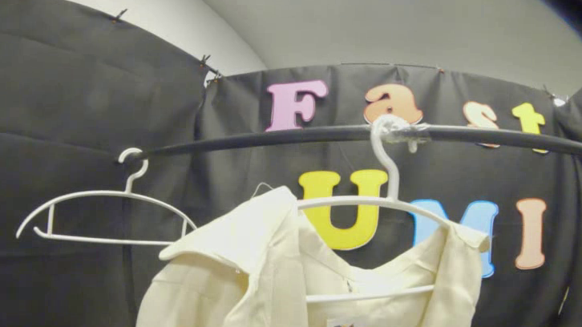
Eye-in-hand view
> Estimate depth: the black rail seen at (471, 135). Answer in cm. Leave out the unit.
24.4
> Estimate depth: the spot at pixel (119, 284). Answer in cm. Leave out the unit.
72.3
> Estimate depth: the spot at pixel (106, 74). Answer in cm. Leave out the unit.
81.1
